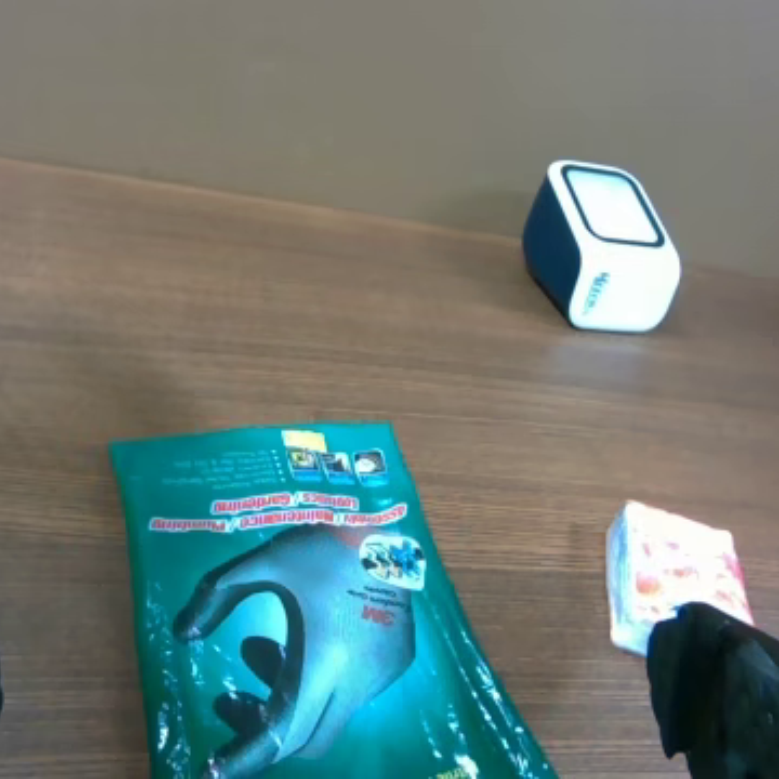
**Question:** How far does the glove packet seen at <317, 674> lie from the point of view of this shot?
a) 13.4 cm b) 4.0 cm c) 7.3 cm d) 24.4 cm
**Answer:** d

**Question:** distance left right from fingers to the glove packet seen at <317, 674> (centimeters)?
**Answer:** 0.7 cm left

